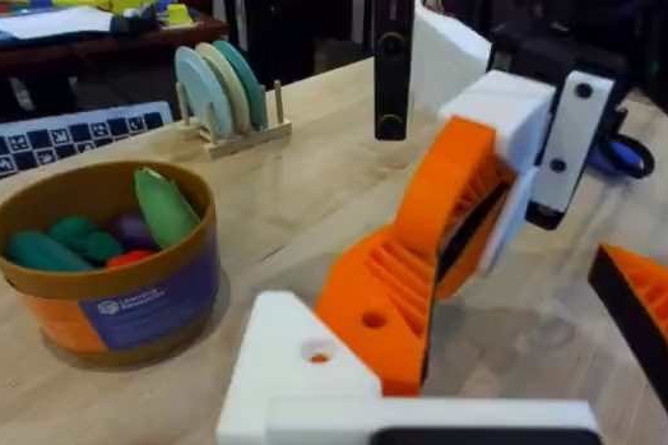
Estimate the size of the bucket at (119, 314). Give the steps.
True size ≈ 15.5 cm
Edges: (88, 166), (127, 363)
Size in pixels = √((127 - 88)² + (363 - 166)²) = 201 px
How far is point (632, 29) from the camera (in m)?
0.264
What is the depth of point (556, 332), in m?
0.389
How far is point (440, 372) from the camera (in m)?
0.347
